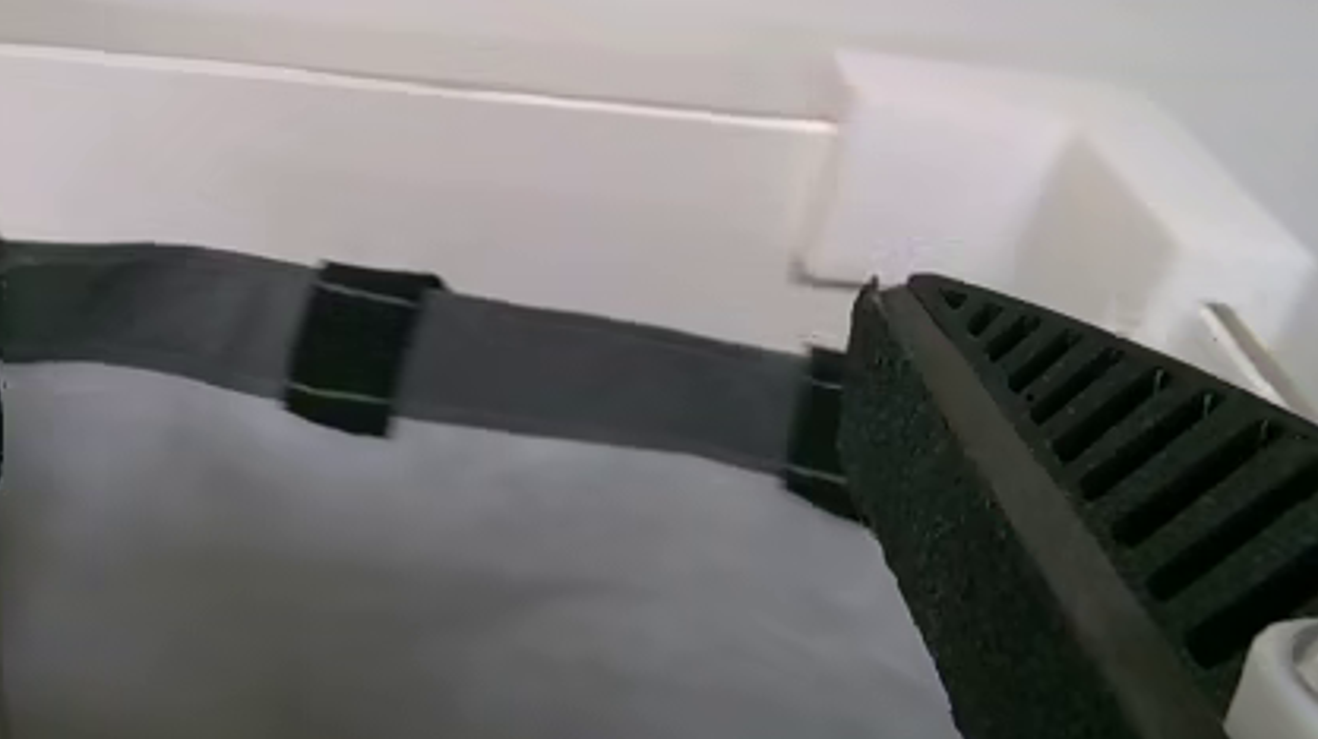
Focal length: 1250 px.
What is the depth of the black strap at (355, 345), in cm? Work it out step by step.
True span ≈ 3.7 cm
Endpoints: (328, 423), (382, 271)
Span in pixels = √((382 - 328)² + (423 - 271)²) = 161 px
Distance = focal length · true span / span in pixels = 1250 · 3.7 / 161 = 28.7 cm
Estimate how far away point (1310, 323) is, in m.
0.609
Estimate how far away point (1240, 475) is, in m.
0.079
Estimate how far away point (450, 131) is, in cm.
36.4
